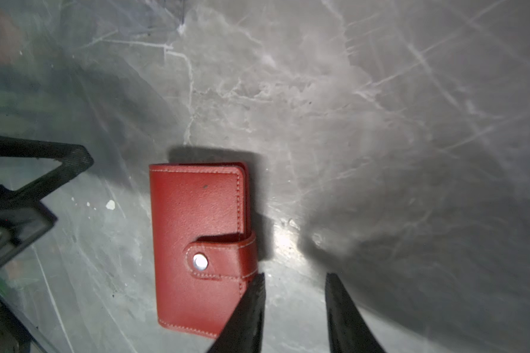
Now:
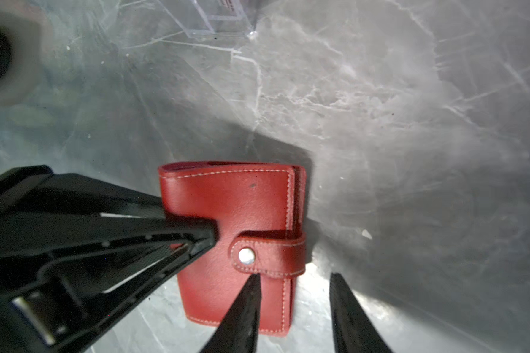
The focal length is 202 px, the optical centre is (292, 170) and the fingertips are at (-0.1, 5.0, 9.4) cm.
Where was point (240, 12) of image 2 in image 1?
[157, 7]
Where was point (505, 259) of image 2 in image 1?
[414, 242]
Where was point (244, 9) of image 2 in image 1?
[161, 4]
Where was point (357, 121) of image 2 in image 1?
[279, 111]
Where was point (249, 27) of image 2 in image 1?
[177, 21]
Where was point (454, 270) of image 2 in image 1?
[370, 255]
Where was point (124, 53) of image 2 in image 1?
[70, 55]
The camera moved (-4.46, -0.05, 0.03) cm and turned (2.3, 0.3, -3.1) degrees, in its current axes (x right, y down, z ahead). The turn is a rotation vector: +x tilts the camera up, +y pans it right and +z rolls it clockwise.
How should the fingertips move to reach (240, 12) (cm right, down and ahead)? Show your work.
In image 1: (157, 7)
Lens distortion: small
With the camera's turn undone = (157, 7) rotated by (-2.3, -0.3, 3.1) degrees = (168, 13)
Shift in x = 168 - 240 = -72 px
Pixels from centre = 168 - 292 = -124 px
Depth = (focal length * move right - pixels from centre * move ahead) / shift = (202 * (-4.46) - (-124) * 0.03) / (-72) = (-900.92 - (-3.72)) / (-72) = -897.2 / (-72) = 12.5 cm
Right of the camera ~ -3.3 cm
Down from the camera ~ -9.2 cm
From the fingertips = (right, down, depth) - fingertips = (-3.3, -9.2, 12.5) - (-0.1, 5.0, 9.4) = (-3.2, -14.2, 3.1) cm
Would the fingertips close on that exact spot? no
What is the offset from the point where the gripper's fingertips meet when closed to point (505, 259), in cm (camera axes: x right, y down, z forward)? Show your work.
In image 1: (414, 242)
Lens distortion: small
With the camera's turn undone = (414, 242) rotated by (-2.3, -0.3, 3.1) degrees = (410, 258)
Shift in x = 410 - 505 = -95 px
Pixels from centre = 410 - 292 = 118 px
Depth = (focal length * move right - pixels from centre * move ahead) / shift = (202 * (-4.46) - 118 * 0.03) / (-95) = (-900.92 - 3.54) / (-95) = -904.46 / (-95) = 9.5 cm
Right of the camera ~ 10.1 cm
Down from the camera ~ 4.0 cm
From the fingertips = (right, down, depth) - fingertips = (10.1, 4.0, 9.5) - (-0.1, 5.0, 9.4) = (10.2, -1.0, 0.1) cm
Would the fingertips close on that exact spot? no
